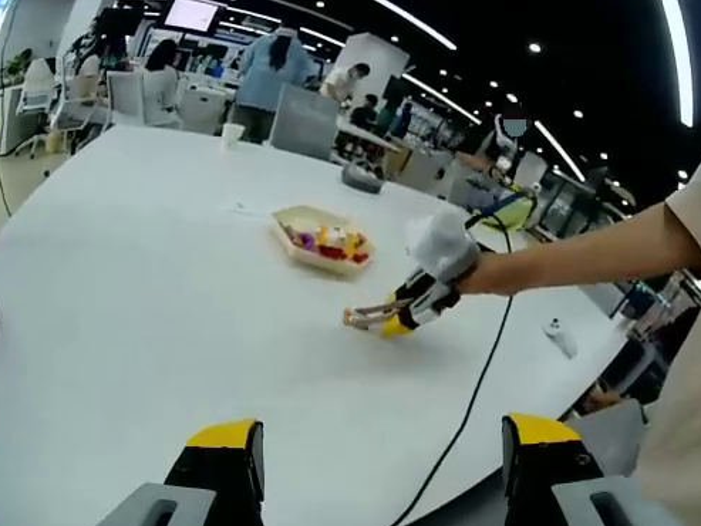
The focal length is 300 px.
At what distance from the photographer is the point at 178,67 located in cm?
195.9

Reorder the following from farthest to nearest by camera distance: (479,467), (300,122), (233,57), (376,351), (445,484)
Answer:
(233,57) > (300,122) > (376,351) > (479,467) > (445,484)

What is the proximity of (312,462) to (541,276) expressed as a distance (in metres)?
0.324

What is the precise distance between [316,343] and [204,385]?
155 mm

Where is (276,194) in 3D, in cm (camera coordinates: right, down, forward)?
(-18.5, -17.2, 72.4)

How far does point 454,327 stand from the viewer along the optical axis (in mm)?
528

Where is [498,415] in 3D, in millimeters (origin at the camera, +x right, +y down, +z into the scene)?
(217, 226, 366)

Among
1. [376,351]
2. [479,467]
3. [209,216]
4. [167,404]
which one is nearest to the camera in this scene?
[167,404]

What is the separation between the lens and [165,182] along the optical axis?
55.6 centimetres

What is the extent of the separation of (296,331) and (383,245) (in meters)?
0.391

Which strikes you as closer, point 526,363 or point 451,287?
point 451,287

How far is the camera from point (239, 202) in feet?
2.004

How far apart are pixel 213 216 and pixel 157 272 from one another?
19.7 centimetres

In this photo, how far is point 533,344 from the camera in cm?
59.8

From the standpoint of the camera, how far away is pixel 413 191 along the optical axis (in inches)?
56.41

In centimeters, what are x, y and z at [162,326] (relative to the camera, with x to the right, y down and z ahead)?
(-21.5, 6.7, 28.9)

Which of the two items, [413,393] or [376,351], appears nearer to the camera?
[413,393]

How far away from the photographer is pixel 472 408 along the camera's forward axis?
364 mm

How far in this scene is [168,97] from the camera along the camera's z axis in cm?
150.0

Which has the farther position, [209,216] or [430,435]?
[209,216]

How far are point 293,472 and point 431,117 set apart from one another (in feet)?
20.721

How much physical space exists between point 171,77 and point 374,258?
6.284 feet

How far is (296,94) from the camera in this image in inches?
57.44
